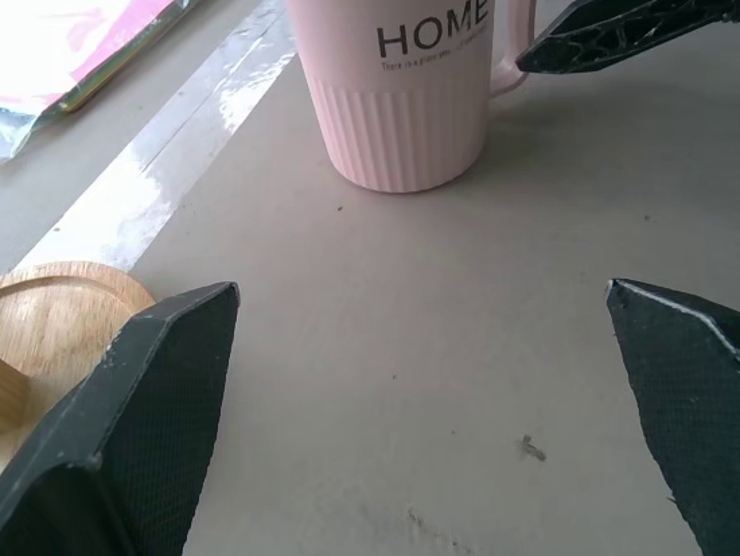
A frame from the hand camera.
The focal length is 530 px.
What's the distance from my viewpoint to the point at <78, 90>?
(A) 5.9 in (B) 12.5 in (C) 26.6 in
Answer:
(B)
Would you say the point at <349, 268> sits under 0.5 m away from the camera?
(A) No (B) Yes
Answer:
(B)
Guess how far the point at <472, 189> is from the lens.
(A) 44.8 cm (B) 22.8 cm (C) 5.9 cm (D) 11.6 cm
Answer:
(B)
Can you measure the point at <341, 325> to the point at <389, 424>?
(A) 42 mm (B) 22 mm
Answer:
(A)
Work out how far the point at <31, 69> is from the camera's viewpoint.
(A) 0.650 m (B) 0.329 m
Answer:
(B)
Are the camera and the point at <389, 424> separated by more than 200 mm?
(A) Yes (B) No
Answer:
(B)
